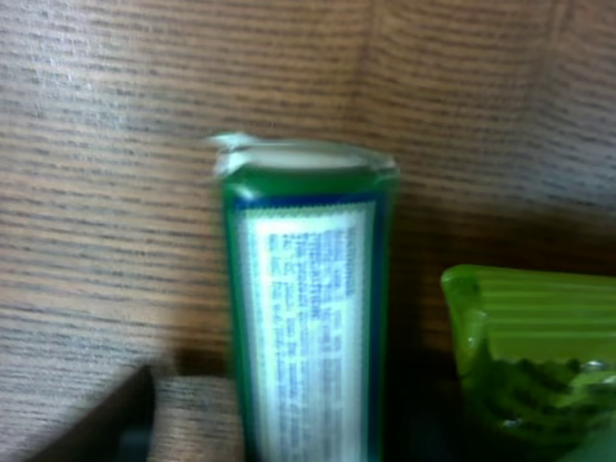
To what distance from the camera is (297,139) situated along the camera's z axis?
3.62 inches

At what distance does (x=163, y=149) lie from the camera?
90mm

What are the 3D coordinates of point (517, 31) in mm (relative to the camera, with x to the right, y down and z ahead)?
(43, -41, 89)

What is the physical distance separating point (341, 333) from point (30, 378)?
0.084 meters

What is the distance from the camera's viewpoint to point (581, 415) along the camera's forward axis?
0.085 meters

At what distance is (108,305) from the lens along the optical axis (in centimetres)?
9.8

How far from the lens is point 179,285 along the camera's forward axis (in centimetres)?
9.8

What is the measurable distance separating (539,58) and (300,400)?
8.6cm

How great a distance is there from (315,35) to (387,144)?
28 mm

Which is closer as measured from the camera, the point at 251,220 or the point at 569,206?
the point at 251,220

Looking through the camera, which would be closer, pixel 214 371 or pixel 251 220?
pixel 251 220

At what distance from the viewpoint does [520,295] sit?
0.088 metres

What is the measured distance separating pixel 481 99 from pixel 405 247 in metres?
0.036

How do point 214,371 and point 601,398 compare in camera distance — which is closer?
point 601,398

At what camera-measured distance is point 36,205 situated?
0.091m

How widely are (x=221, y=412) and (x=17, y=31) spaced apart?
100mm

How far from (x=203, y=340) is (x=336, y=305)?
44 mm

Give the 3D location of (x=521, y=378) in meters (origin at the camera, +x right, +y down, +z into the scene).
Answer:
(0.040, 0.028, 0.082)

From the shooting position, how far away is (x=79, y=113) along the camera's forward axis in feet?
0.286

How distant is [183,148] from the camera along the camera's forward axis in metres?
0.091

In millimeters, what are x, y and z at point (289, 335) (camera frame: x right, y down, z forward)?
(-3, 19, 75)
